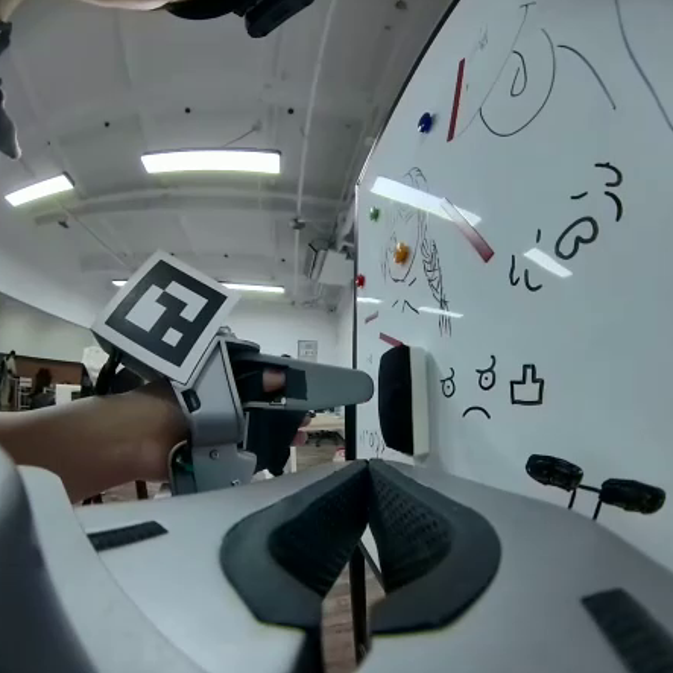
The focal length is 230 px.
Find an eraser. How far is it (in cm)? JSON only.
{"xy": [397, 401], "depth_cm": 23.2}
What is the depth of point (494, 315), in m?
0.156
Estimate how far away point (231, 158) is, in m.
1.293
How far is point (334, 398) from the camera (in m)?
0.161
